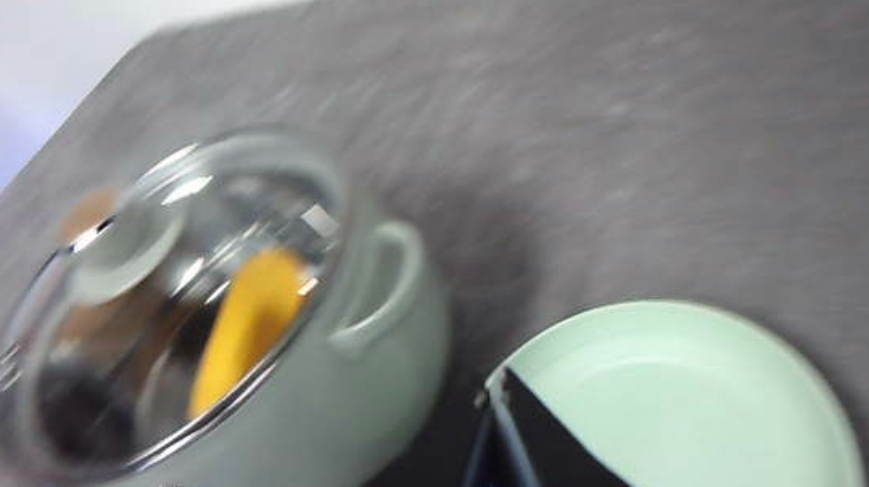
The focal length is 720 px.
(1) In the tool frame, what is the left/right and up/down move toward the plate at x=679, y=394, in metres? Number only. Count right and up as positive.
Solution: 0.098, -0.138
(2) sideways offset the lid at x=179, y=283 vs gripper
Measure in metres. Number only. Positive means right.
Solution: -0.207
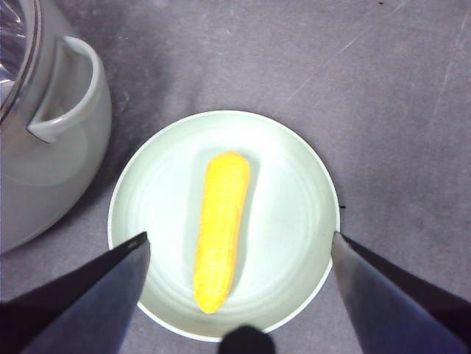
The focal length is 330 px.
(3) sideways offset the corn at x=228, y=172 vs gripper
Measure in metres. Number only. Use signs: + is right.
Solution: -0.011
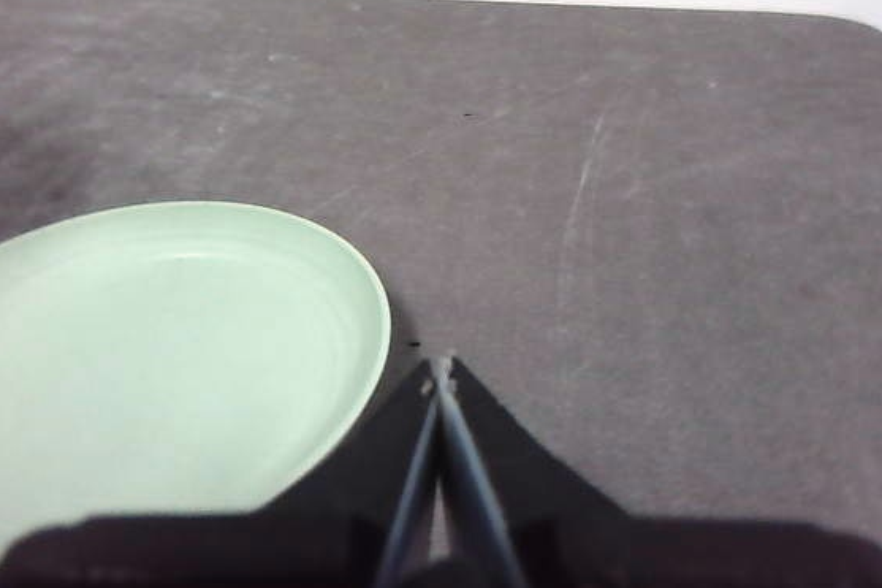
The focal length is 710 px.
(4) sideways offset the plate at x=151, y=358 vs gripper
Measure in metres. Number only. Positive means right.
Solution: -0.118
